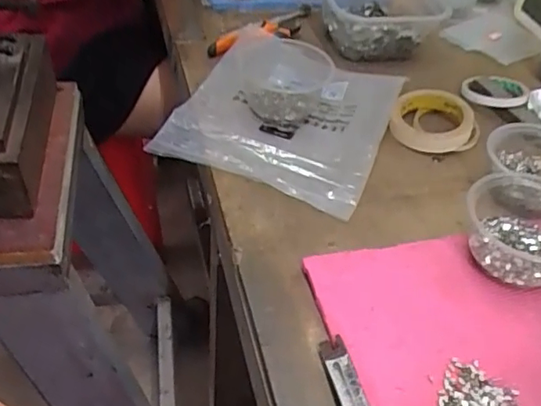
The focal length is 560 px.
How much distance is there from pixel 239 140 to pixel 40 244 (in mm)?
232

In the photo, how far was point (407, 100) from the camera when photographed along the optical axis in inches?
27.20

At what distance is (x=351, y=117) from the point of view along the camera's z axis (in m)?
0.676

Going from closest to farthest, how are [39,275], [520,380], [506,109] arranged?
1. [520,380]
2. [39,275]
3. [506,109]

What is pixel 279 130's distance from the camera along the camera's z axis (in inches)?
25.79

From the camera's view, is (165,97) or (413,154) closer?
(413,154)

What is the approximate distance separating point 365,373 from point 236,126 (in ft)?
1.074

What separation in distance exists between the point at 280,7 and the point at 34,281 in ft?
1.808

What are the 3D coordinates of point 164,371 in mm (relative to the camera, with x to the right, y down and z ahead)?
(-194, 307, 1035)

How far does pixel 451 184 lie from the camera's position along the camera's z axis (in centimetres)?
61.8

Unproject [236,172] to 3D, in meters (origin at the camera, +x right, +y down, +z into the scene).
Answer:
(-0.037, -0.034, 0.610)

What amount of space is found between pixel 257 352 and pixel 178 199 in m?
1.001

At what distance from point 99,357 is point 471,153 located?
508 millimetres

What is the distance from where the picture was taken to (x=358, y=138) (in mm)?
656

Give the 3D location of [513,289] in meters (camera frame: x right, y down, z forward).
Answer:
(0.220, 0.079, 0.501)

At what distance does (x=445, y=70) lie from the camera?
0.824m

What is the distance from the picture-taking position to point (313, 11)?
2.763 ft

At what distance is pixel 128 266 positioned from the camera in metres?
1.035

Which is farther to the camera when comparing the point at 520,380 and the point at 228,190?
the point at 228,190

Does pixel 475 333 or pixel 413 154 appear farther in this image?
pixel 413 154

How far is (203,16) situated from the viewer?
32.84 inches

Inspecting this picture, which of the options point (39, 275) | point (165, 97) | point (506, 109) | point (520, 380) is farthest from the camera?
point (165, 97)

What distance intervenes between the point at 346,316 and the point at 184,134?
29.2 cm
